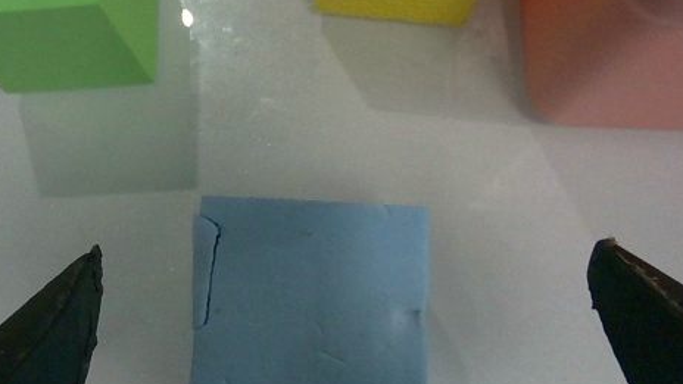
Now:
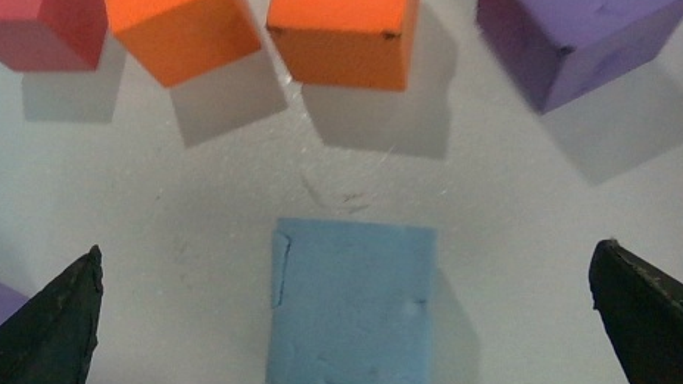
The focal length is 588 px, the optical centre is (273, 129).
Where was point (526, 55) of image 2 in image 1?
out of view
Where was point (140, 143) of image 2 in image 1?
out of view
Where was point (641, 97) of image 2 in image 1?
out of view
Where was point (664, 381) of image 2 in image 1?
on the gripper
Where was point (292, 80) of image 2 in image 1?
out of view
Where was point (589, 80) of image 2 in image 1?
out of view
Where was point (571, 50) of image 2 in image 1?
out of view
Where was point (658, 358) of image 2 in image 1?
on the gripper
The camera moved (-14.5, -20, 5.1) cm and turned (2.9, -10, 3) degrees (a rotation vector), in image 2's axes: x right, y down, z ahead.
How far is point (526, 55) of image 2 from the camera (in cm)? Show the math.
Same point in image 1: out of view, so can't triangulate
Estimated depth ≈ 25.6 cm
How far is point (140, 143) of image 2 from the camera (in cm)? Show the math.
Same point in image 1: out of view, so can't triangulate
Estimated depth ≈ 33.1 cm
